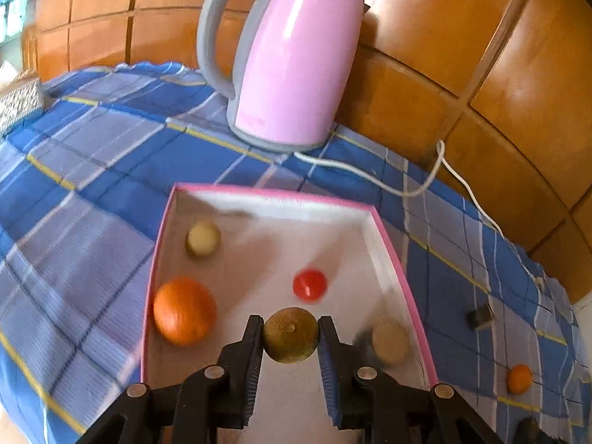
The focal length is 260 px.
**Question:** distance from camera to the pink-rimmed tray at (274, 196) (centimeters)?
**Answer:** Somewhere near 21.7 centimeters.

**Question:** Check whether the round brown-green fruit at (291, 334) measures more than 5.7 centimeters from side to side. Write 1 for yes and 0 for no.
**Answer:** 0

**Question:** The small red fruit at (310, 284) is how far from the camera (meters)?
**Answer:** Looks like 0.180 meters.

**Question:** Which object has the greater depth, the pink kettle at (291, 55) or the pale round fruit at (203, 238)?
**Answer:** The pink kettle sits farther back.

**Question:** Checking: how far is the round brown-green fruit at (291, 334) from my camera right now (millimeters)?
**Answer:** Estimated at 101 millimeters.

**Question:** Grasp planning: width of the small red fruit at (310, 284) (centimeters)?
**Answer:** Something like 2.5 centimeters.

